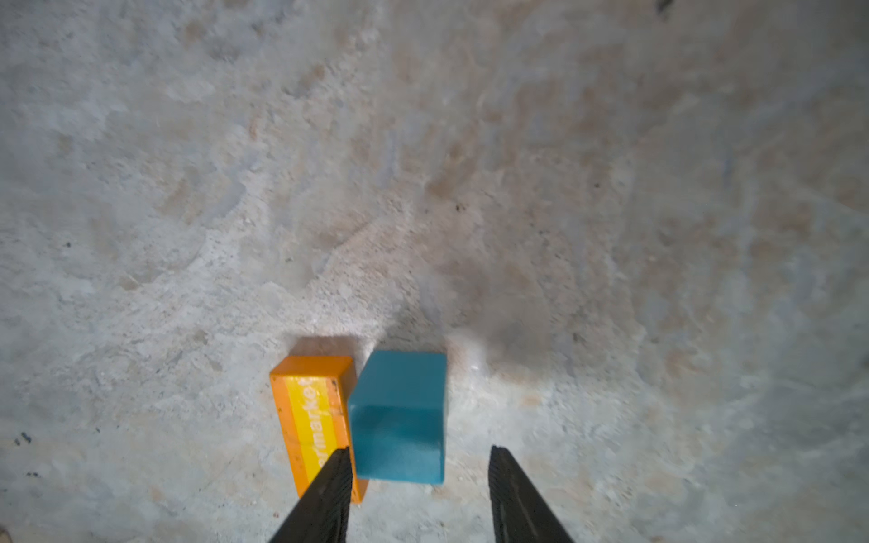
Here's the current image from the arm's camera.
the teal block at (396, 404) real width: 0.030 meters
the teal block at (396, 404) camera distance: 0.092 meters
